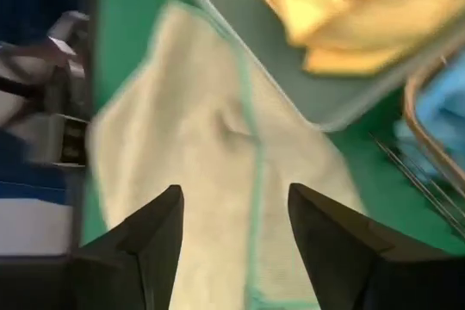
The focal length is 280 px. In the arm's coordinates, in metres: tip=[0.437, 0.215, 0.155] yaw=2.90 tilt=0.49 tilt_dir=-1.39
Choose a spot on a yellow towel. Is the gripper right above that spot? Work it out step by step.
Yellow towel: at (357, 34)
Spot straight below the gripper: (254, 189)
Error right in the image ≈ 0.077 m
Error up in the image ≈ 0.110 m
Image right, in the arm's axes = (cos(yaw), sin(yaw)) = (cos(2.90), sin(2.90)) = (-0.971, 0.239)
Image up, in the arm's axes = (-sin(yaw), cos(yaw)) = (-0.239, -0.971)
Move = error right * image right + error up * image up = 0.077 * (-0.971, 0.239) + 0.110 * (-0.239, -0.971) = (-0.101, -0.088) m
Target = tip + move = (0.437, 0.215) + (-0.101, -0.088) = (0.336, 0.127) m
Distance to move = sqrt((-0.101)^2 + (-0.088)^2) = 0.134 m
Lined up (within 0.02 m)? 0.134 >= 0.02, so no
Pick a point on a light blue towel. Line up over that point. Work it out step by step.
Light blue towel: at (451, 100)
Spot straight below the gripper: (254, 189)
Error right in the image ≈ 0.111 m
Error up in the image ≈ 0.051 m
Image right, in the arm's axes = (cos(yaw), sin(yaw)) = (cos(2.90), sin(2.90)) = (-0.971, 0.239)
Image up, in the arm's axes = (-sin(yaw), cos(yaw)) = (-0.239, -0.971)
Move = error right * image right + error up * image up = 0.111 * (-0.971, 0.239) + 0.051 * (-0.239, -0.971) = (-0.120, -0.023) m
Target = tip + move = (0.437, 0.215) + (-0.120, -0.023) = (0.317, 0.192) m
Distance to move = sqrt((-0.120)^2 + (-0.023)^2) = 0.122 m
Lined up before the move (within 0.02 m)? 0.122 >= 0.02, so no
